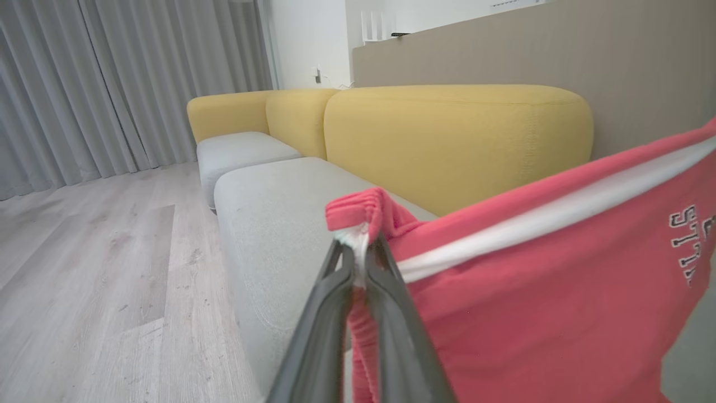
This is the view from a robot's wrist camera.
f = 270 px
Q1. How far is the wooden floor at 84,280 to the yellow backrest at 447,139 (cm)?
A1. Roughly 159.7 cm.

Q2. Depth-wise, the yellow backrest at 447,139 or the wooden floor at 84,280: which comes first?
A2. Pretty sure it's the yellow backrest.

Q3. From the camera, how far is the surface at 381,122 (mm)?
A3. Depth: 1007 mm.

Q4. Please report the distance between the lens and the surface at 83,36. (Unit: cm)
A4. Roughly 221.0 cm.

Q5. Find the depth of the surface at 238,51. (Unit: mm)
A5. Somewhere near 2846 mm.

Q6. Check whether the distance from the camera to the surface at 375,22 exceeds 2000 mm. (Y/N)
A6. N.

